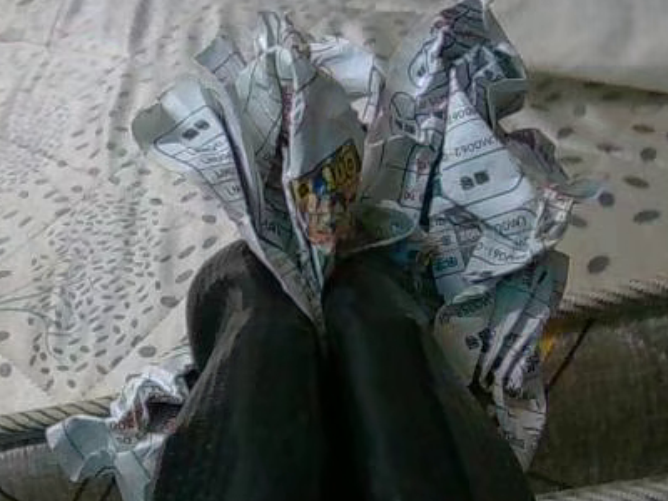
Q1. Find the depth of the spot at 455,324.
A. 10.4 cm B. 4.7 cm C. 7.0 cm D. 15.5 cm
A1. A. 10.4 cm

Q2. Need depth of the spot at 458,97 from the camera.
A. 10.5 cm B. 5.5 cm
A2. A. 10.5 cm

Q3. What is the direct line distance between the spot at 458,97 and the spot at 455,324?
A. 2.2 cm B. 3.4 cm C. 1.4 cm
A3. B. 3.4 cm

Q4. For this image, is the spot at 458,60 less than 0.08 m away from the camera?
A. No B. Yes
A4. A. No

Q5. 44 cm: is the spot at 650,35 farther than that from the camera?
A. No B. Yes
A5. A. No

